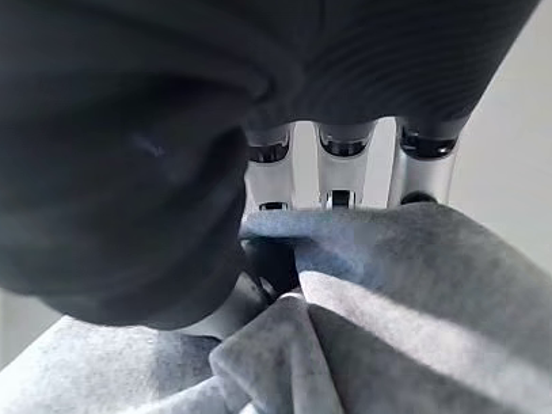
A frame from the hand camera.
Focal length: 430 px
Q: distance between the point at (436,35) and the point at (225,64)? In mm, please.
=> approximately 34 millimetres
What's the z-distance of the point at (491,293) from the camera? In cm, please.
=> approximately 8.5 centimetres
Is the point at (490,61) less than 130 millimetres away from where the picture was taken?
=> yes
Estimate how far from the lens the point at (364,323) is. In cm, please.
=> approximately 8.9 centimetres
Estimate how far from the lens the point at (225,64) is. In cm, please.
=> approximately 6.3 centimetres
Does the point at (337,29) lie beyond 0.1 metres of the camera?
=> no
